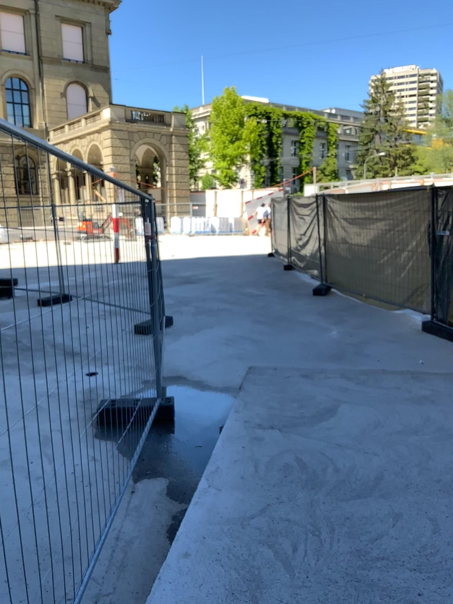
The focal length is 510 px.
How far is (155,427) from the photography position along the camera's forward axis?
433cm

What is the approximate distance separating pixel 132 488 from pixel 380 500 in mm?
1586

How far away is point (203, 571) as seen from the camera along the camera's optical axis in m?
2.26

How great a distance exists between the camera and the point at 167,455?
3.84 m

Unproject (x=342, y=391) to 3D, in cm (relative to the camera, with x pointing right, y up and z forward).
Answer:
(108, -86, 477)

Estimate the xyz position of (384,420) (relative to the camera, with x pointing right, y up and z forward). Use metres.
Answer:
(1.26, -0.96, 4.07)

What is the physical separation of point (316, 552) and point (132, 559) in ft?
3.19

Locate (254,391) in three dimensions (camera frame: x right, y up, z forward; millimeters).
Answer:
(262, -875, 4863)

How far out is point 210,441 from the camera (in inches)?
159

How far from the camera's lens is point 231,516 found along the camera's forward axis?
2705 mm

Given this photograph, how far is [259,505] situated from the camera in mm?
2816

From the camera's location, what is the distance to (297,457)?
3.41m

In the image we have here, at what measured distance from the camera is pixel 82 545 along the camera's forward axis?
2.72 meters

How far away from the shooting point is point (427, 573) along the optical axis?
2254 mm
